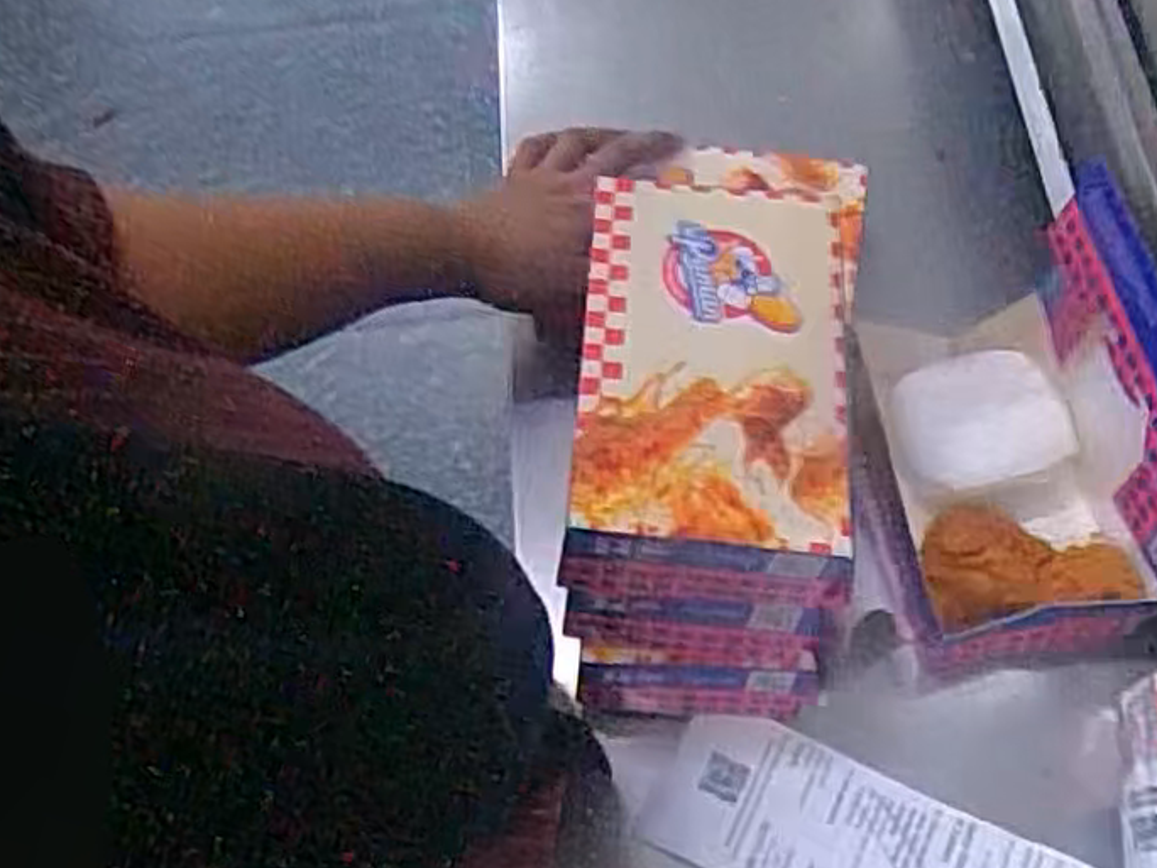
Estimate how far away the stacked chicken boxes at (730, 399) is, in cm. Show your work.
Edge pixels: (719, 148), (701, 715)
Real span ≈ 25.9 cm
Apparent span = √((719 − 701)² + (715 − 148)²) = 567 px
Focal length ≈ 1180 px
Depth = focal length × real span ÷ apparent span = 1180 × 25.9 ÷ 567 = 53.9 cm
